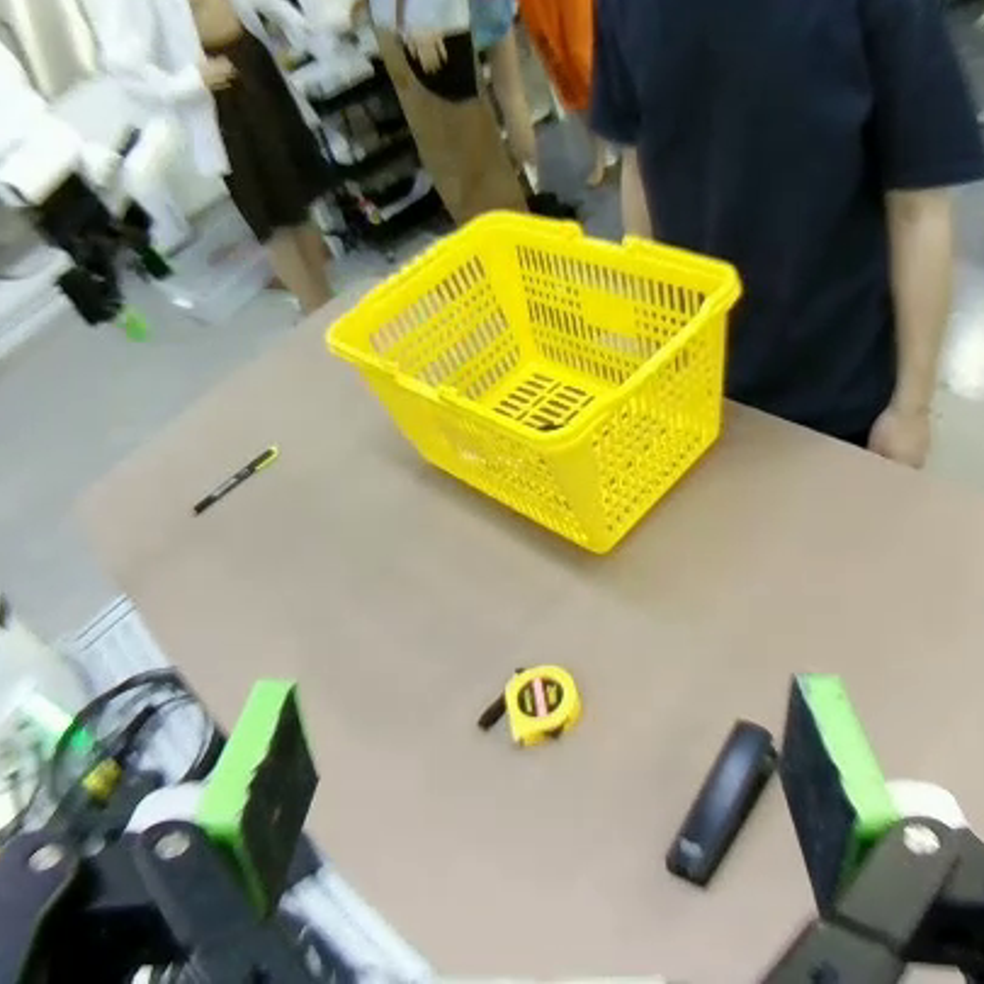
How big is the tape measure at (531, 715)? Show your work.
Real size ≈ 6.9 cm
Edge pixels: (513, 739), (565, 672)
Size in pixels = √((565 - 513)² + (739 - 672)²) = 85 px
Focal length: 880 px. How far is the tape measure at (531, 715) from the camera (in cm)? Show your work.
Distance from the camera = focal length × real size / size in pixels = 880 × 6.9 / 85 = 71.4 cm
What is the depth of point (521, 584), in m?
0.81
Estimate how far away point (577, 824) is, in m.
0.61
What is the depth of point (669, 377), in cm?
73.6
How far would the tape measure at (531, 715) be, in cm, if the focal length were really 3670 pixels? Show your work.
Distance from the camera = focal length × real size / size in pixels = 3670 × 6.9 / 85 = 297.9 cm
